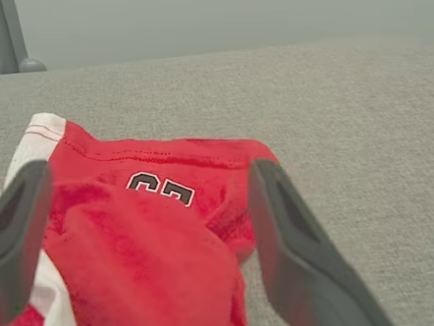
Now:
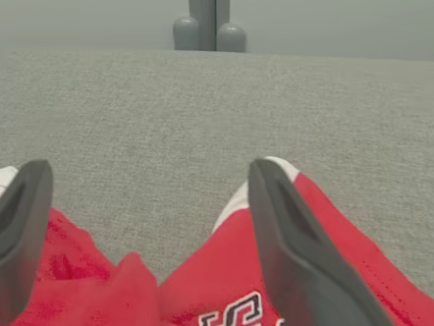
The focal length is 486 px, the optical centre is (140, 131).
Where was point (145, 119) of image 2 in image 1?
out of view
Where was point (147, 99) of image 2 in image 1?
out of view
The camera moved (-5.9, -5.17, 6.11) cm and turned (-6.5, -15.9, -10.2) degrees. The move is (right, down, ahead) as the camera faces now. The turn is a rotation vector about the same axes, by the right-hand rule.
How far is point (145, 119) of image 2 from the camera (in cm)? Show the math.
Same point in image 1: out of view, so can't triangulate
Depth by eye ~ 31.2 cm
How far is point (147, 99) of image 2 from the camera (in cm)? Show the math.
Same point in image 1: out of view, so can't triangulate
Depth by eye ~ 33.4 cm
